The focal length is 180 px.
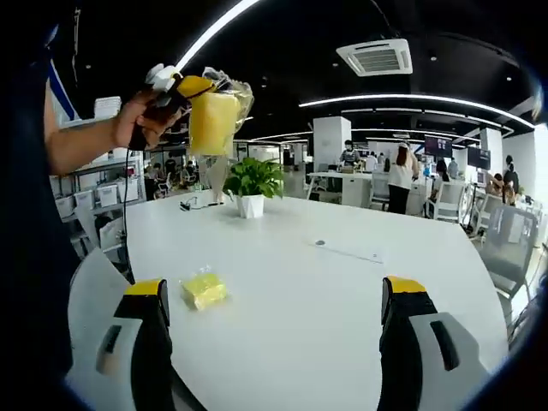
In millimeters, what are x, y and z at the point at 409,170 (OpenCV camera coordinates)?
(1915, -445, 2030)

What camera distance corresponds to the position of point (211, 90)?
18.1cm

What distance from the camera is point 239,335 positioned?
0.268 m

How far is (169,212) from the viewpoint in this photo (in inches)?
43.55

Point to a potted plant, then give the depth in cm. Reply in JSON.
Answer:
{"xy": [250, 185], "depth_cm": 89.2}

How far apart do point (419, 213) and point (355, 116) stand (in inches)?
178.15

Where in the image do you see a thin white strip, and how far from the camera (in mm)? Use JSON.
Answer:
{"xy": [347, 250], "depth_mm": 574}

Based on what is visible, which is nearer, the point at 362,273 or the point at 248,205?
the point at 362,273

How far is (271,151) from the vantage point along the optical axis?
6.264m

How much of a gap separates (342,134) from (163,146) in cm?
622.0

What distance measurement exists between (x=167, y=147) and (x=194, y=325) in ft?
21.871

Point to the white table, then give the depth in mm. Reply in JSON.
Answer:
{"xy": [300, 342], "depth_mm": 248}

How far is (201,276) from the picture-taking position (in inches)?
15.31

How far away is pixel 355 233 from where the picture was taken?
2.304 feet

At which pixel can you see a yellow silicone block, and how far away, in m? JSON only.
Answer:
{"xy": [214, 122], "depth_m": 0.177}

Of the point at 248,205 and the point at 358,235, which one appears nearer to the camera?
the point at 358,235

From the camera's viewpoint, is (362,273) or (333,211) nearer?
(362,273)

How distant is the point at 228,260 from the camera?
1.781ft

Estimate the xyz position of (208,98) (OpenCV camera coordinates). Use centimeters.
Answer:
(-7.8, -12.0, 17.5)

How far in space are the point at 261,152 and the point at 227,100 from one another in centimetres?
621.7

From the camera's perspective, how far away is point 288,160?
6.365 metres
